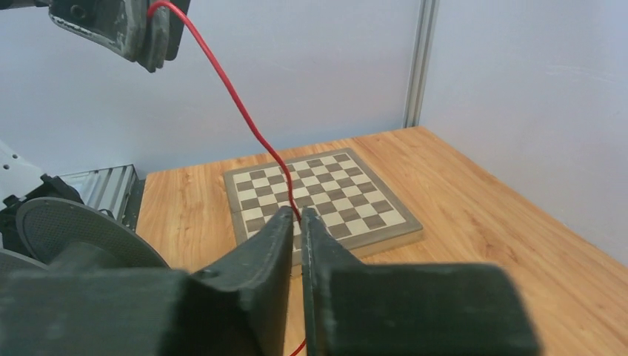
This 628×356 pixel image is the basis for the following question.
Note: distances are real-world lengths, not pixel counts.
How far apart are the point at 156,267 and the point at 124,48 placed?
284mm

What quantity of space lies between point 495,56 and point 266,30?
0.460 m

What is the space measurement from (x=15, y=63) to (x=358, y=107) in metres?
0.706

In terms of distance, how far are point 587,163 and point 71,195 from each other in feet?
2.472

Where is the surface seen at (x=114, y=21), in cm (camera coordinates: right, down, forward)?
(-7.6, -6.0, 12.2)

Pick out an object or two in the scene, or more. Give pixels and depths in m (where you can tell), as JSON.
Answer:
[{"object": "wire", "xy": [243, 110]}, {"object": "checkerboard", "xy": [319, 193], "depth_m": 0.590}]

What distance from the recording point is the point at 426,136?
2.686 feet

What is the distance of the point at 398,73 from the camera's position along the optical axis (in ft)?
2.676

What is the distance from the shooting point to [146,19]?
112mm

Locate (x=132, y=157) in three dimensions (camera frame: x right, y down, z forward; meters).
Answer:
(-0.407, -0.042, 0.723)

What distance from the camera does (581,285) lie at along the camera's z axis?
1.435 feet

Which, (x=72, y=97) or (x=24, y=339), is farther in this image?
(x=72, y=97)

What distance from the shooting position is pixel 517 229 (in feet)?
1.740

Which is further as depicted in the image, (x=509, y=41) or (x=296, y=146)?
(x=296, y=146)

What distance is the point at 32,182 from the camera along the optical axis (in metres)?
0.386

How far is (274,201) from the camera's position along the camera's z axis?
573 mm

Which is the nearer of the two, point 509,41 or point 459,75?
point 509,41

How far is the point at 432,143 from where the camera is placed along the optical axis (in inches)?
31.00
